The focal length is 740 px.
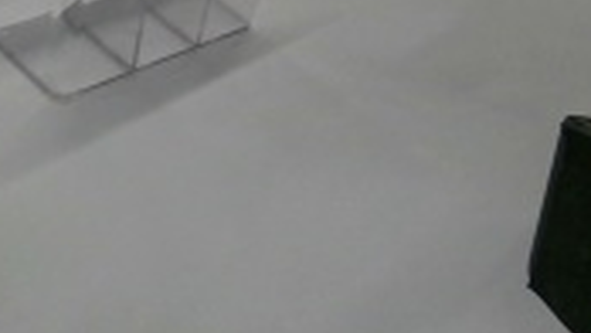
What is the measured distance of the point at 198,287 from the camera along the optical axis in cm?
26.2

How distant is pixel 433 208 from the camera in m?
0.33

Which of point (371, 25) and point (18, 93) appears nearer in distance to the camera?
point (18, 93)

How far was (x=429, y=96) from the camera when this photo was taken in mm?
395

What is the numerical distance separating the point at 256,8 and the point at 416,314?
0.20 meters

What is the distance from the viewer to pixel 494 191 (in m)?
0.35

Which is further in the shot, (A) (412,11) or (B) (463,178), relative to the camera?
(A) (412,11)

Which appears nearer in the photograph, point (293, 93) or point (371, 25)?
point (293, 93)

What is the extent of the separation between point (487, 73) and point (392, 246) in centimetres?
16.2

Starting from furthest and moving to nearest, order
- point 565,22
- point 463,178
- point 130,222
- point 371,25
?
point 565,22
point 371,25
point 463,178
point 130,222

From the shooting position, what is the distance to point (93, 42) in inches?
12.05

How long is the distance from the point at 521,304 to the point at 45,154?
19.8cm

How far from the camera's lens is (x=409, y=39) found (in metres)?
0.43

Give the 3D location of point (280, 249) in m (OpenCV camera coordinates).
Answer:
(-0.007, 0.032, 0.287)

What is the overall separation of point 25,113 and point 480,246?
19.9 cm

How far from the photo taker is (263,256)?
0.923 ft

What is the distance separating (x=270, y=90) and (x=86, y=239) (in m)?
0.13

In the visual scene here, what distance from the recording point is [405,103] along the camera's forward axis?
38.5 centimetres

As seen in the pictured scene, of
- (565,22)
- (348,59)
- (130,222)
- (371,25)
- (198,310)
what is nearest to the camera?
(198,310)

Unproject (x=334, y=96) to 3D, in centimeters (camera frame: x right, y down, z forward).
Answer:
(1.7, -3.4, 37.2)

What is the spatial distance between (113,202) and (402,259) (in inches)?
4.60

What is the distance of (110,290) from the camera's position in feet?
0.82

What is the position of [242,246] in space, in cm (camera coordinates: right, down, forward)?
(-2.1, 3.1, 28.2)
